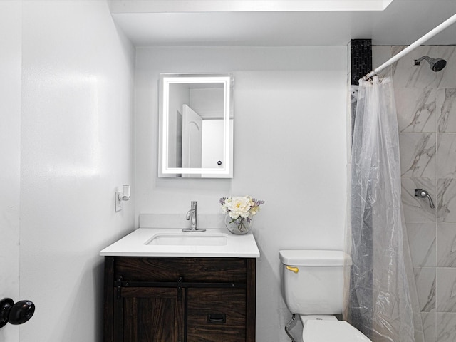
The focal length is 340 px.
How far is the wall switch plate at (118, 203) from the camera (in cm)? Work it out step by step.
Endpoints: (118, 192), (118, 212)
True size: about 11.3 cm
Size in the image = 212 - 192 = 20 px
Distance from the camera = focal length * true size / size in the image = 340 * 11.3 / 20 = 192.1 cm
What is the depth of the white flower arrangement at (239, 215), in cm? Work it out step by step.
Endpoints: (219, 202), (265, 202)
True size: about 27.9 cm
Size in the image = 265 - 219 = 46 px
Distance from the camera = focal length * true size / size in the image = 340 * 27.9 / 46 = 206.2 cm
